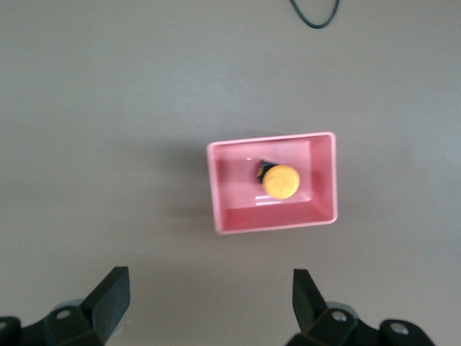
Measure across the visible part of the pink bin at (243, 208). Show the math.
Physical size ≈ 14.7 cm
Opposite edges: (211, 189), (335, 177)
Size in pixels = √((335 − 211)² + (189 − 177)²) = 125 px
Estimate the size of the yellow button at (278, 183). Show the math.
Physical size ≈ 3.9 cm
Opposite edges: (268, 194), (293, 169)
Size in pixels = √((293 − 268)² + (194 − 169)²) = 35 px
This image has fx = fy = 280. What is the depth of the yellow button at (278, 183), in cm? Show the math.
Distance = focal length × physical size ÷ size in pixels = 280 × 3.9 ÷ 35 = 31.2 cm
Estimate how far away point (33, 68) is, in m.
0.360
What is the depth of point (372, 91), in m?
0.377
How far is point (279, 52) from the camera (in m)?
0.366
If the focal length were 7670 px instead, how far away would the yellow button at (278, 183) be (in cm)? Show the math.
Distance = focal length × physical size ÷ size in pixels = 7670 × 3.9 ÷ 35 = 854.7 cm
